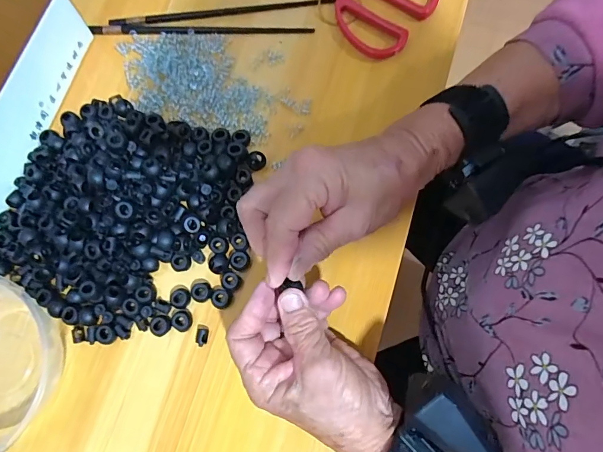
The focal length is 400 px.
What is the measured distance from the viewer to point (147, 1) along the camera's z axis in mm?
465

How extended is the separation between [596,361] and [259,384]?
0.20 meters

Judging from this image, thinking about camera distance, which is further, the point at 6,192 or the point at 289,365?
the point at 6,192

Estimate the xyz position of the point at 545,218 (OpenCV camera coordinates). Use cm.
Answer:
(17.8, -0.5, 30.2)

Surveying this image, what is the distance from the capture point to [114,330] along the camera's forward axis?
13.01 inches

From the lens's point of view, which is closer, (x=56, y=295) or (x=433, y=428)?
(x=433, y=428)

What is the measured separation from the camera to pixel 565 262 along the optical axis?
0.885 ft

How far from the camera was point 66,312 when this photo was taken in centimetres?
33.3

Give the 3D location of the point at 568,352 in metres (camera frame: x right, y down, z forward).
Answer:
(0.159, 0.076, 0.244)

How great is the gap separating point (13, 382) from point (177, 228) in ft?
0.63

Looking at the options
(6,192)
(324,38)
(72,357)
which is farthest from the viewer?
(324,38)

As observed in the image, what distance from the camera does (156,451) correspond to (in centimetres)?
31.6

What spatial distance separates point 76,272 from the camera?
330mm

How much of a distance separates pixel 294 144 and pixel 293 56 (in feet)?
0.33

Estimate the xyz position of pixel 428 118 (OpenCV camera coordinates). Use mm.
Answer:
(89, -76, 290)

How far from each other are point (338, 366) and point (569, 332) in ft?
0.47

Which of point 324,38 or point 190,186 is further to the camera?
point 324,38

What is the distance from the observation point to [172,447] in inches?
12.46

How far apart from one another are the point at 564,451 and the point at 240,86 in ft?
1.23

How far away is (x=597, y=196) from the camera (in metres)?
0.26

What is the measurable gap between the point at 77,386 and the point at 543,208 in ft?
1.32

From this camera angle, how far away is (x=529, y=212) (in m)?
0.33

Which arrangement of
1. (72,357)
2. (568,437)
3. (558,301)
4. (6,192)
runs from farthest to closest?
(6,192)
(72,357)
(558,301)
(568,437)
